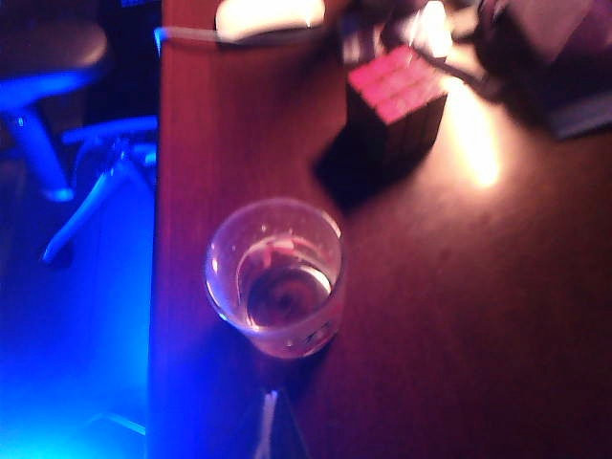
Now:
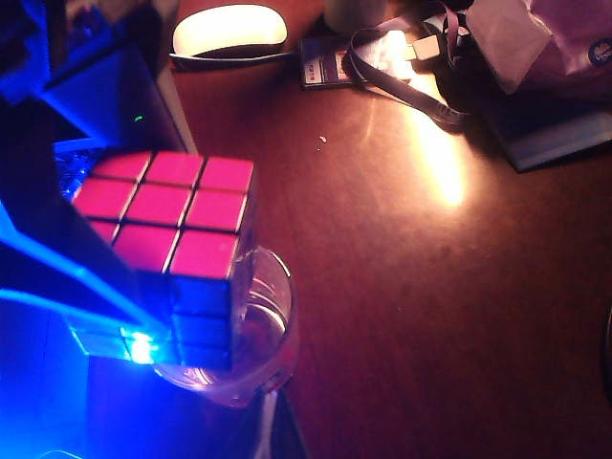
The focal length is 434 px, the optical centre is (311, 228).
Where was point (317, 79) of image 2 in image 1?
[355, 54]
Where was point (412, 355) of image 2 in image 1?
[453, 314]
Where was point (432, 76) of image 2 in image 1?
[471, 46]
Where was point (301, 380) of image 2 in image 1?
[347, 335]
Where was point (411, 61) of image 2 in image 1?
[450, 31]
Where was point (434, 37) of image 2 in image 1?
[472, 8]
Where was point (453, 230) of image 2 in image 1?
[493, 198]
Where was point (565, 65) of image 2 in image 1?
[605, 35]
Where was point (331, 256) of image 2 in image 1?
[372, 223]
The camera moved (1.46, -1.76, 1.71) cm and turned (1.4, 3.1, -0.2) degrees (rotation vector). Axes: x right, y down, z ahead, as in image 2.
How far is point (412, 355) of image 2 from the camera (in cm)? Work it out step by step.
In image 1: (453, 314)
Lens distortion: small
Without the rotation = (453, 314) rotated by (-1.4, -3.1, 0.2) degrees = (428, 324)
Parallax in y = 324 - 355 = -31 px
Pixels from centre = 324 - 228 = 96 px
Depth = (focal length * move down - pixels from centre * move ahead) / parallax = (434 * (-1.76) - 96 * 1.71) / (-31) = (-763.84 - 164.16) / (-31) = -928 / (-31) = 29.9 cm
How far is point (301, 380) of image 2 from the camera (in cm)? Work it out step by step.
In image 1: (347, 335)
Lens distortion: small
Without the rotation = (347, 335) rotated by (-1.4, -3.1, 0.2) degrees = (323, 346)
Parallax in y = 346 - 380 = -34 px
Pixels from centre = 346 - 228 = 118 px
Depth = (focal length * move down - pixels from centre * move ahead) / parallax = (434 * (-1.76) - 118 * 1.71) / (-34) = (-763.84 - 201.78) / (-34) = -965.62 / (-34) = 28.4 cm
